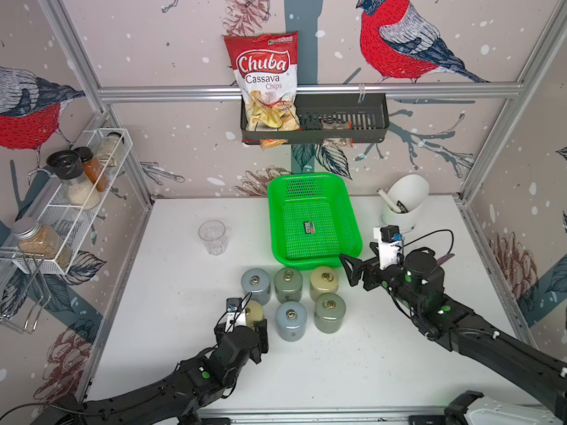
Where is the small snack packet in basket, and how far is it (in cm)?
(335, 141), 90.5 cm
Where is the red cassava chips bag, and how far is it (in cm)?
(266, 73), 83.1 cm
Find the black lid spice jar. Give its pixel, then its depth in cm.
(67, 164), 69.4 cm
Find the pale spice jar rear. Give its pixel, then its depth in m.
(111, 147), 0.861 m
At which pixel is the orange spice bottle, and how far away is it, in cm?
(93, 168), 76.6 cm
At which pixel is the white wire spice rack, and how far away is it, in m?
(62, 219), 0.756 m
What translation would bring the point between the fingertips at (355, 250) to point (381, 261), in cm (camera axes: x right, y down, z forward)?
3.7, 1.6, -10.0
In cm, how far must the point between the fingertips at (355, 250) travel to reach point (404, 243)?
15.6
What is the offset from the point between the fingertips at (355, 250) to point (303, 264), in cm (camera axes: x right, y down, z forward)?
-12.0, 5.1, 12.7
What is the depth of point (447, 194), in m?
1.25
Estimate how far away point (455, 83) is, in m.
0.96
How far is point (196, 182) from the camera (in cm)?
122.7
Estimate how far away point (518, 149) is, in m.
0.99
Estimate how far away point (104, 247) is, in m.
1.01
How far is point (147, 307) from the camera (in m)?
0.96
